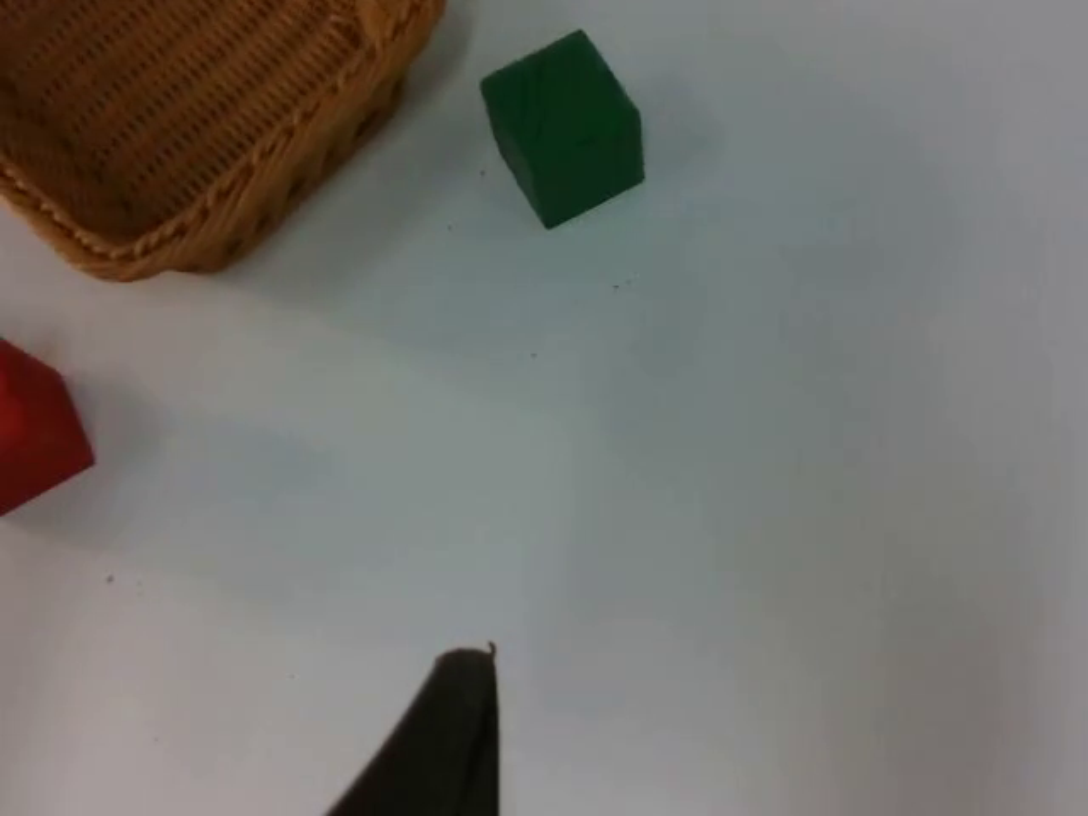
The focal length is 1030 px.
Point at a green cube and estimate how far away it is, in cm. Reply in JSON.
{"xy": [565, 118], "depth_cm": 40.9}
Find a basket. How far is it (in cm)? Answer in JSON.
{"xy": [167, 126], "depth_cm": 48.1}
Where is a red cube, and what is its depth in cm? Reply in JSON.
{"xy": [43, 441], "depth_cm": 41.1}
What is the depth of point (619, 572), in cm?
40.4
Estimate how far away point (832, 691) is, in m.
0.38
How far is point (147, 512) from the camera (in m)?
0.43
